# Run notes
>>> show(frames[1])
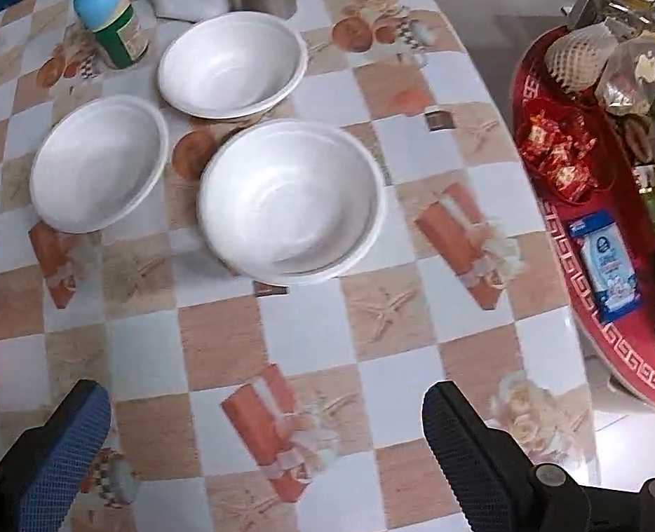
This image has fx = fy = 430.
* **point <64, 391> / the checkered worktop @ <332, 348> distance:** 221 millimeters
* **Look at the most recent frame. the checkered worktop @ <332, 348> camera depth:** 313 millimeters
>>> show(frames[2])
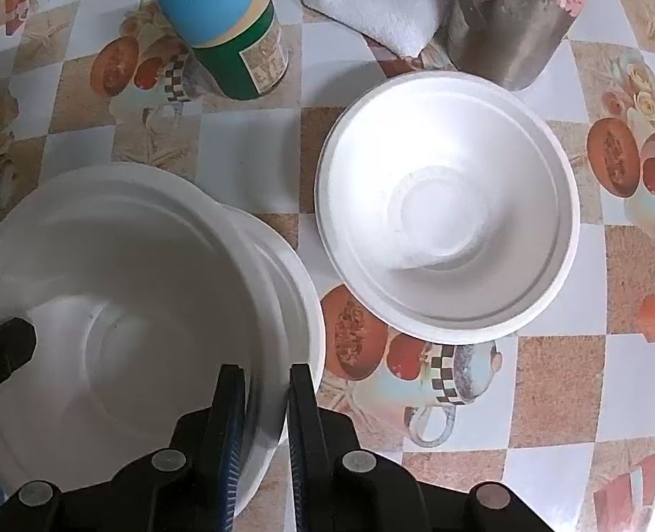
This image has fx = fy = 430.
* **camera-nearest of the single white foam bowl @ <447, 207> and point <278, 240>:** point <278, 240>
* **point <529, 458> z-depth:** 217 millimeters
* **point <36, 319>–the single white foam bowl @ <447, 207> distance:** 213 millimeters
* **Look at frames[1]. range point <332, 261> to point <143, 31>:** 316 millimeters
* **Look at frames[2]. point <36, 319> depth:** 146 millimeters
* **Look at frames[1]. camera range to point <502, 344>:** 308 millimeters
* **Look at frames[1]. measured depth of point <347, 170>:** 326 millimeters
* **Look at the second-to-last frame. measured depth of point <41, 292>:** 318 millimeters
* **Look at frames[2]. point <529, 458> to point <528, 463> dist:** 4 millimeters
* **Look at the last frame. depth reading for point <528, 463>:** 217 millimeters
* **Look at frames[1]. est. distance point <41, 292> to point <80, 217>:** 78 millimeters
